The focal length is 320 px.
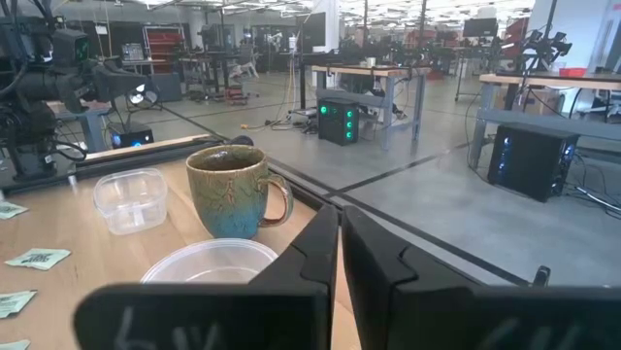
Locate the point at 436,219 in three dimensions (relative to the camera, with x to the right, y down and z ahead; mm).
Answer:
(892, 316, 2196)

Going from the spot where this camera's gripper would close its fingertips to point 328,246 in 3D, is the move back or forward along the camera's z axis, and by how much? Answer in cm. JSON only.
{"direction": "back", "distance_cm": 3.3}

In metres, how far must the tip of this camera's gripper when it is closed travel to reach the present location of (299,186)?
0.441

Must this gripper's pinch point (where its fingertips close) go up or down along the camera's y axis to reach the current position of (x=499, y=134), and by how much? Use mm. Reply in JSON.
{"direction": "up", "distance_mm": 365}

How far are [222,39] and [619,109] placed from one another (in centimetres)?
472.0

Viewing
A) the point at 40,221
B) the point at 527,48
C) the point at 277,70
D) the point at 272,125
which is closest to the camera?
the point at 40,221

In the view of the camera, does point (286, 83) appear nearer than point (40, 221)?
No

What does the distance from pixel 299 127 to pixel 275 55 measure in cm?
132.4

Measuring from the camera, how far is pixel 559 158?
242.8 cm

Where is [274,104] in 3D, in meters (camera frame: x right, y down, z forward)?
(-0.558, -1.120, 5.101)

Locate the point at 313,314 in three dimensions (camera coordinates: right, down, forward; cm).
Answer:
(0.1, 1.5, 3.4)

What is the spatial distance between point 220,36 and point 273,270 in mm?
5340

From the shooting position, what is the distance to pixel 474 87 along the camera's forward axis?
405.7cm

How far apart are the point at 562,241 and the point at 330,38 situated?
141.24 inches

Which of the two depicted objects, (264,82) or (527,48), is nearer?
(527,48)

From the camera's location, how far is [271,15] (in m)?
4.713

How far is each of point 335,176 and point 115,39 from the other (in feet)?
12.882

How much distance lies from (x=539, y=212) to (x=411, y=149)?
4.959ft

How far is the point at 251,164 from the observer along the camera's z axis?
0.432 meters

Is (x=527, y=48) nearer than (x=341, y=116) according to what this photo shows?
Yes

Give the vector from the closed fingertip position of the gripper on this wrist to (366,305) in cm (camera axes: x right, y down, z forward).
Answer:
(0.5, 1.6, -2.7)

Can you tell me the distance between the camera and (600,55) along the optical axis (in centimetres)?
290.1

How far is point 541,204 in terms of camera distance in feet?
7.846

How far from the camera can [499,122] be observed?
3.048m

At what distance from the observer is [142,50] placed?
4648 millimetres

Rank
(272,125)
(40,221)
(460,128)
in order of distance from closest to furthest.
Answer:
(40,221)
(460,128)
(272,125)

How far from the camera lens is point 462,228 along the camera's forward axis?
207.5 centimetres
